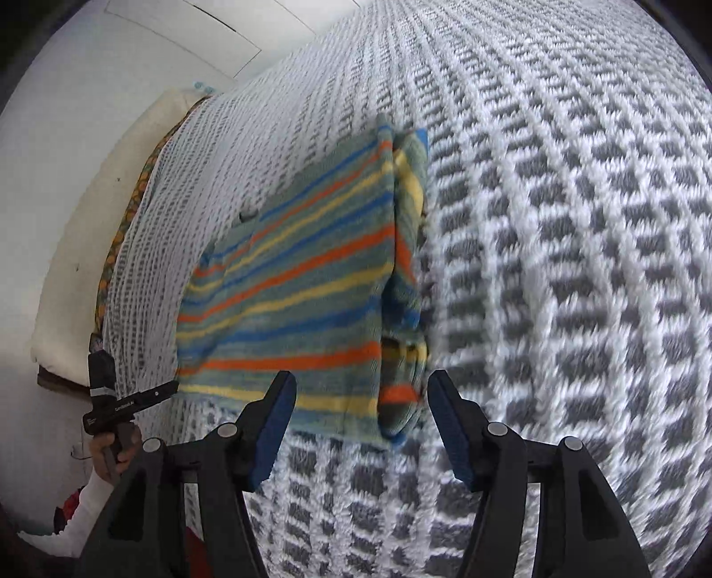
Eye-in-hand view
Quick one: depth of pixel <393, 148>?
~18.2 cm
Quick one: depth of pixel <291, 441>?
~16.5 cm
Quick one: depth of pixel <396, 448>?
~12.1 cm
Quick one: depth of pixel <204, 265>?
~38.6 cm
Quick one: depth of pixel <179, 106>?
~96.9 cm
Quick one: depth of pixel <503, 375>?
~10.6 cm
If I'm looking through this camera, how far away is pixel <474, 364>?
~11.7 cm
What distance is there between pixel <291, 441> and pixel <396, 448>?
~8.1 cm
